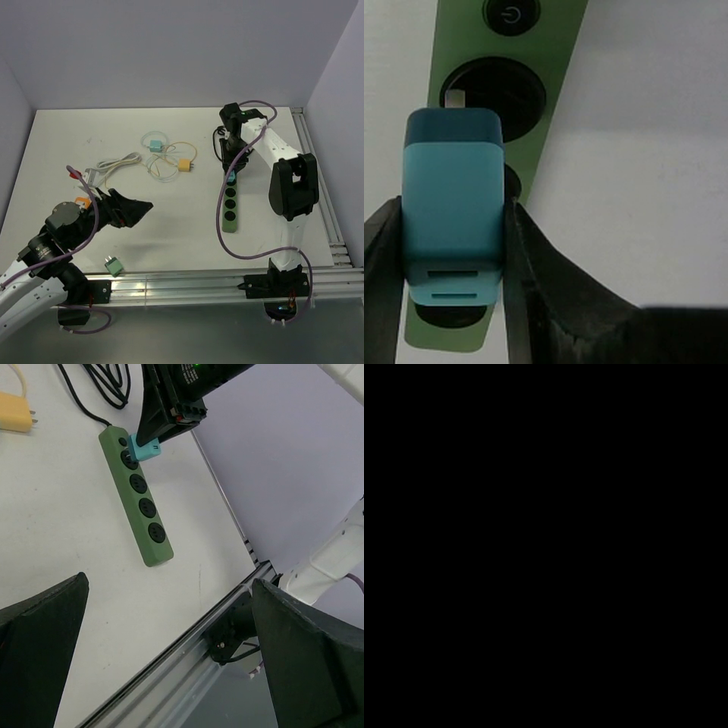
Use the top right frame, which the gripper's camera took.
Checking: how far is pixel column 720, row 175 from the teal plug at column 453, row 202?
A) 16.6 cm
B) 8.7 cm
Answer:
A
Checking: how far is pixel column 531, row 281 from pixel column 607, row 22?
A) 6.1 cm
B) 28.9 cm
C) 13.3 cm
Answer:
C
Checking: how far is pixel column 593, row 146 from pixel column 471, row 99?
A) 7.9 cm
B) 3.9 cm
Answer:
A
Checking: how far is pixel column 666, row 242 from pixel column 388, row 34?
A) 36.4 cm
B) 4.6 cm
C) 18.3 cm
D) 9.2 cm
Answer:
C
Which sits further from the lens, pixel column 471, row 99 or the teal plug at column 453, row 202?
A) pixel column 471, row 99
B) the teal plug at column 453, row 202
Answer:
A
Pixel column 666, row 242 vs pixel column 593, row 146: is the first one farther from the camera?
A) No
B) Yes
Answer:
B
